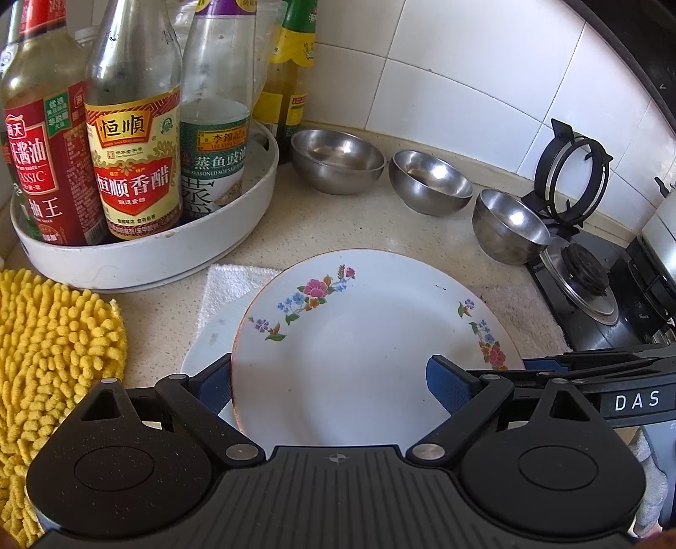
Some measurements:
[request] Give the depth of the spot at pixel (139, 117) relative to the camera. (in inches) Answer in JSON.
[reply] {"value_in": 5.1}
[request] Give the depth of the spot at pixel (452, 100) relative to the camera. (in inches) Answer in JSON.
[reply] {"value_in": 16.3}
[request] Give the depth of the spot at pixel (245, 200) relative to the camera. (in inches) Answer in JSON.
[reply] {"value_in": 9.3}
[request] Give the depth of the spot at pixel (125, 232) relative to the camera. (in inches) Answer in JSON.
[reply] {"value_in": 7.1}
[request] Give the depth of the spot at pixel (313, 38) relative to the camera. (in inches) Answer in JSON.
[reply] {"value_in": 11.0}
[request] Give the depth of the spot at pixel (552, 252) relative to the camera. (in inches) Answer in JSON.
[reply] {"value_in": 16.2}
